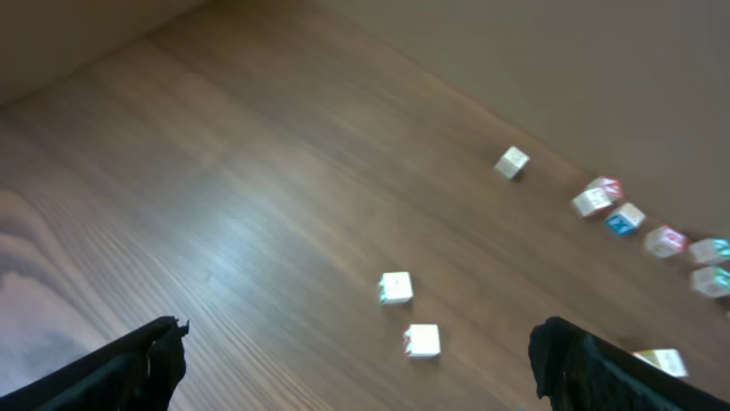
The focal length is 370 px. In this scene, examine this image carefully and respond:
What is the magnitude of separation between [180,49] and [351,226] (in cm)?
40.1

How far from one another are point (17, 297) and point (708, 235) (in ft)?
2.895

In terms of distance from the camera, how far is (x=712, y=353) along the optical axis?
1.548 feet

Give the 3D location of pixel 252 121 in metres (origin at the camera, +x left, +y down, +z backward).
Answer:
(0.164, -0.123, -0.535)

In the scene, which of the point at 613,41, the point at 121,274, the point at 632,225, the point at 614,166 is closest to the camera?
the point at 121,274

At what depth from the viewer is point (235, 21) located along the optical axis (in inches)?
24.95

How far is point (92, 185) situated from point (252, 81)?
0.857 ft

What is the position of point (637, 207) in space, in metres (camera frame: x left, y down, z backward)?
(-0.426, 0.001, -0.577)

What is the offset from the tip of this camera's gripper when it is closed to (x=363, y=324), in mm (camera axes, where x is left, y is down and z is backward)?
(2, 101, -327)

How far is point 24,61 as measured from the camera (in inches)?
18.46

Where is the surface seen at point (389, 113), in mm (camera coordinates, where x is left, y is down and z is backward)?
(-37, -146, -585)

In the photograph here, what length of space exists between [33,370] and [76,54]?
0.416 m

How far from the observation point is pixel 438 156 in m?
0.557

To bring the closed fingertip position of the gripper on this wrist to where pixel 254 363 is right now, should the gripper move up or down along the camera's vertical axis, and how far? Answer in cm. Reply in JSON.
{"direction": "down", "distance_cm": 13.1}

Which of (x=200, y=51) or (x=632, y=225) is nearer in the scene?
(x=632, y=225)

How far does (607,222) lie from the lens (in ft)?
1.787

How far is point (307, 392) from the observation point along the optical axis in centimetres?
38.1

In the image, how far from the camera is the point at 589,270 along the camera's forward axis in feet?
1.650

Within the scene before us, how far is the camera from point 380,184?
517mm

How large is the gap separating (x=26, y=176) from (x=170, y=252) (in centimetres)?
20.6

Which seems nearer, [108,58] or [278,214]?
[278,214]

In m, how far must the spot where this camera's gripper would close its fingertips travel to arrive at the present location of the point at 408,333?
0.328

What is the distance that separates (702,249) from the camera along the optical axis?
53.3 cm

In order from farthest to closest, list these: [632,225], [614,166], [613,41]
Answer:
[614,166]
[632,225]
[613,41]

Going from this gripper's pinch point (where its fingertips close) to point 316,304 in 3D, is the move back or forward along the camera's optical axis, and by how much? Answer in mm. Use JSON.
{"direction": "forward", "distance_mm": 330}

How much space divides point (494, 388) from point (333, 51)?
554mm

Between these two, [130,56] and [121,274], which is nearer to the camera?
[121,274]
